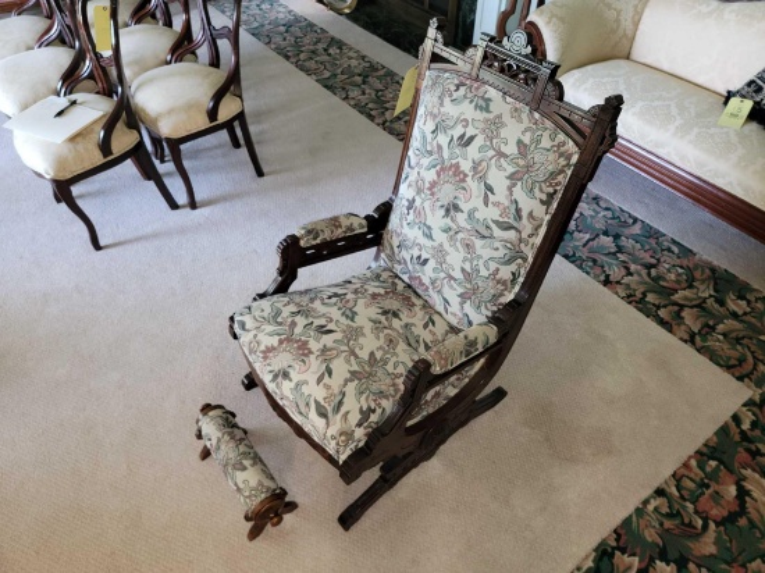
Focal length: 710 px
What's the 3D distance the yellow price tag at (406, 91) to the floral upholstered seat cushion at (342, 353) in metres? A rough figure will do.
Looks like 0.6 metres.
How far away from the viewer does the yellow price tag at (406, 91) sit in metres? A rough figure will do.
Close to 1.5 metres.
What distance separates the point at (725, 405) from the floral bolster cushion at (237, 456) in metres? A rough figure will do.
The distance is about 1.2 metres.
Please tell me the depth of the floral upholstered seat cushion at (342, 353) as seen from the camera. Measure in metres. A rough figure will do.
1.4 metres or so.
Figure out whether the point at (130, 470) or the point at (367, 385) is nearer the camera.
the point at (367, 385)
